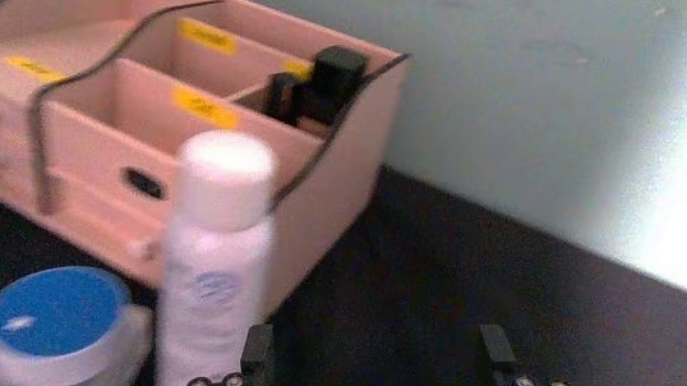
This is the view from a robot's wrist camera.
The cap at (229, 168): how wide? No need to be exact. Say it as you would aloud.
Thirty-three millimetres

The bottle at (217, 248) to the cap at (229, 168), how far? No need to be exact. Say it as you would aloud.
Thirty-two millimetres

